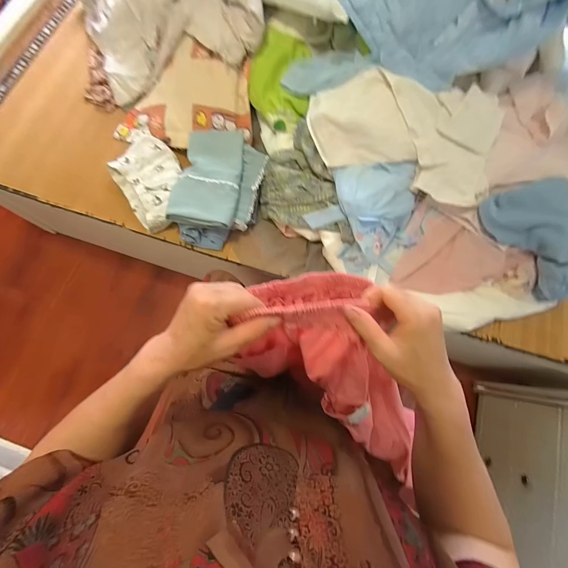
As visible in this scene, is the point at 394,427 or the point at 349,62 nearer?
the point at 394,427

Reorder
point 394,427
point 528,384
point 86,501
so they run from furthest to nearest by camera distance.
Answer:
point 528,384, point 394,427, point 86,501

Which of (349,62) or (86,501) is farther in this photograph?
(349,62)

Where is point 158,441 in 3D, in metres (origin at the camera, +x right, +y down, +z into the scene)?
(-0.115, 0.144, 0.253)

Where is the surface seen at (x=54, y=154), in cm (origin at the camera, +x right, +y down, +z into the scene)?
(-65.0, -36.7, 78.3)

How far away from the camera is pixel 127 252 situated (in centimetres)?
108.7

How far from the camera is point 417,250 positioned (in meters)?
0.686

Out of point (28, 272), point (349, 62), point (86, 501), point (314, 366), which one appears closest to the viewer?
point (86, 501)

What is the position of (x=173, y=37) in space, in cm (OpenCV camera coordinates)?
(-28.0, -62.5, 70.2)

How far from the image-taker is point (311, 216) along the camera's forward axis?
2.238 feet

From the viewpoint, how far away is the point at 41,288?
107.4 cm

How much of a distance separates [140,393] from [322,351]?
19.4 cm

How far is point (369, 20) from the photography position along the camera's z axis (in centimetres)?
55.4

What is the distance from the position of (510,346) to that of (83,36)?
1539mm

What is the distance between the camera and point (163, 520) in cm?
19.5

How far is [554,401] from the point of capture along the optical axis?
750 millimetres

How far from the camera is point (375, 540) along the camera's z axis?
224mm

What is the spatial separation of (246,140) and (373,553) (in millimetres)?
795

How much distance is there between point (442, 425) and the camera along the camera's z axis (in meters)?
0.268

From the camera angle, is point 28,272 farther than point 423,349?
Yes

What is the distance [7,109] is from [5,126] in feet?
0.215

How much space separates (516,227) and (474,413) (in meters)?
0.756

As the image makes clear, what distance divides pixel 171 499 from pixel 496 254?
2.506ft
